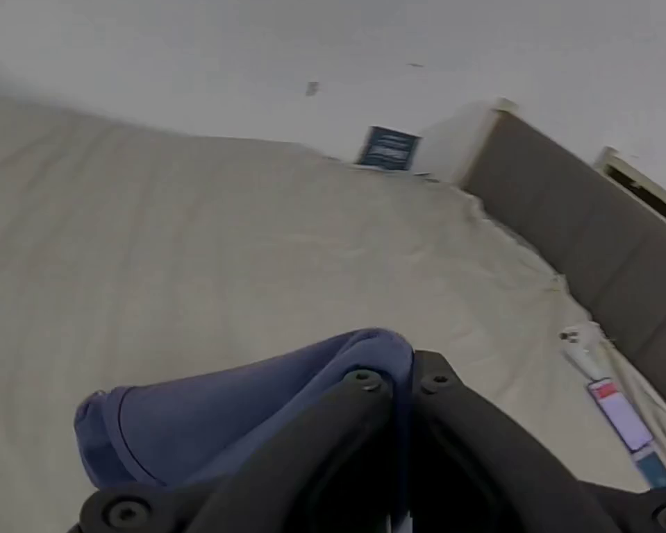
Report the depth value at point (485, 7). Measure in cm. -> 92.9
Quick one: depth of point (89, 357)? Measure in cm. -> 42.0
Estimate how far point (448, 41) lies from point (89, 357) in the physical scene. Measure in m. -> 1.152
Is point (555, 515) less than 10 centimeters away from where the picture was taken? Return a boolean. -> true
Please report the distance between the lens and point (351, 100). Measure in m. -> 1.061
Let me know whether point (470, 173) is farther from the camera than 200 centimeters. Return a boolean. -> false
